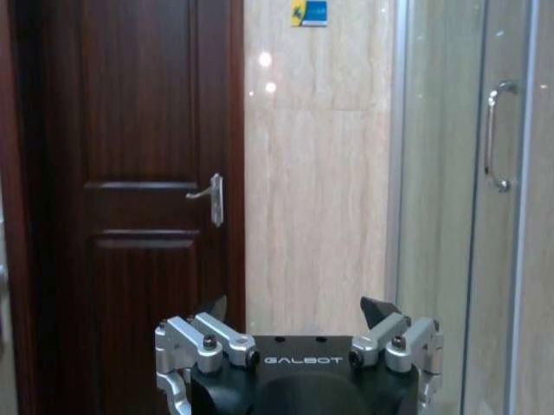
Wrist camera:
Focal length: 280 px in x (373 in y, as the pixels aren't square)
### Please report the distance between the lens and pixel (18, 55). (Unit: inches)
Around 35.6 inches

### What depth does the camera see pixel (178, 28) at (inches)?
Around 40.4 inches

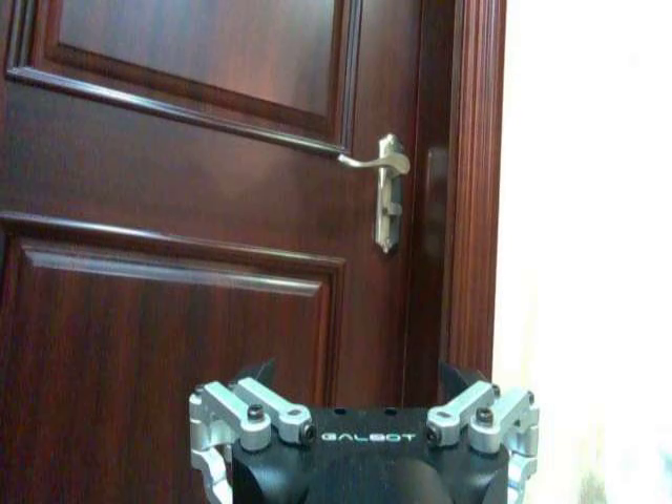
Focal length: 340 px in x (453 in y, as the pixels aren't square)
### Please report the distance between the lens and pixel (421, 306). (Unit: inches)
Around 21.2 inches

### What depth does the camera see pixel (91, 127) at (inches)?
Around 17.0 inches

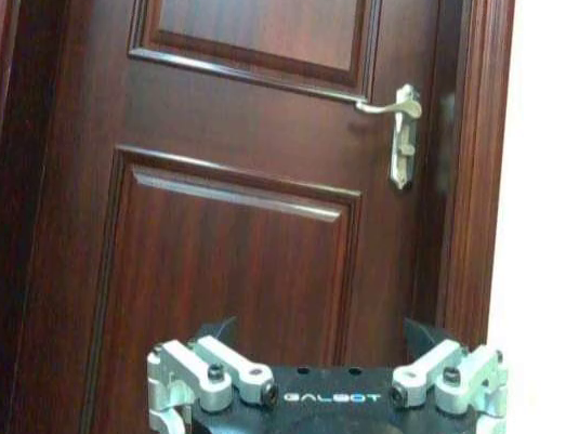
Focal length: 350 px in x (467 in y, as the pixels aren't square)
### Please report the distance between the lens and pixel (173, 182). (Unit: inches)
Around 24.8 inches

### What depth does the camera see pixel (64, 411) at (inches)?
Around 23.9 inches

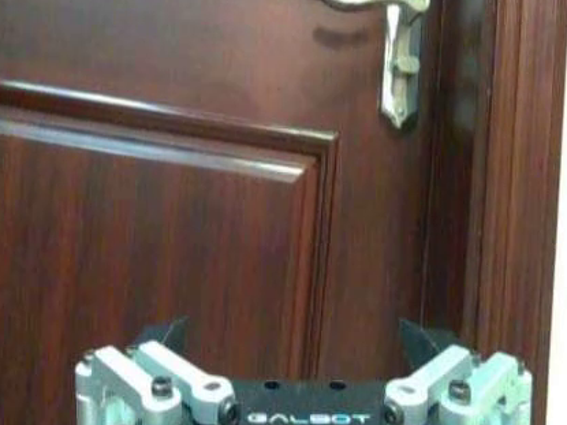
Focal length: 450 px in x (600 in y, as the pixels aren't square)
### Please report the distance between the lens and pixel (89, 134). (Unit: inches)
Around 19.3 inches

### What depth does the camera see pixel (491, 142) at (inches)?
Around 17.0 inches

